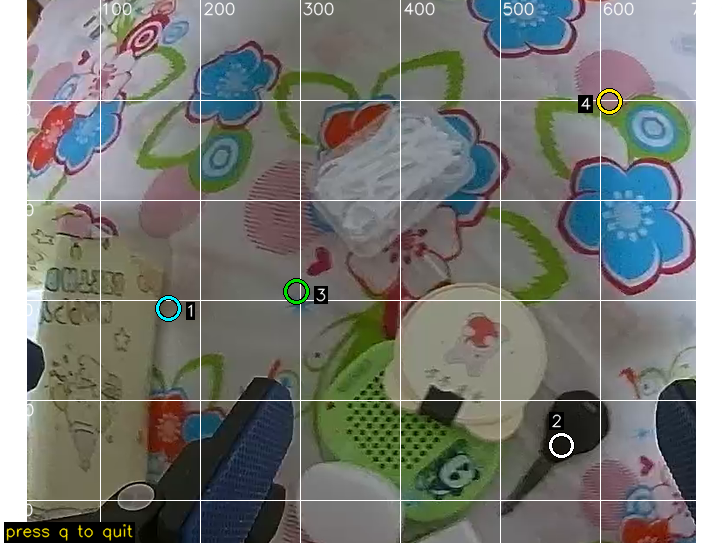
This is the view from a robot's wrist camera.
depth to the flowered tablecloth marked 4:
30.1 centimetres.
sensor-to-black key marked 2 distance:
24.1 centimetres.
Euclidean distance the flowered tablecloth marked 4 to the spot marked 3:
22.5 centimetres.
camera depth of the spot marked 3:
30.5 centimetres.
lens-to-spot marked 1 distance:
32.2 centimetres.
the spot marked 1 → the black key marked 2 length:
23.9 centimetres.
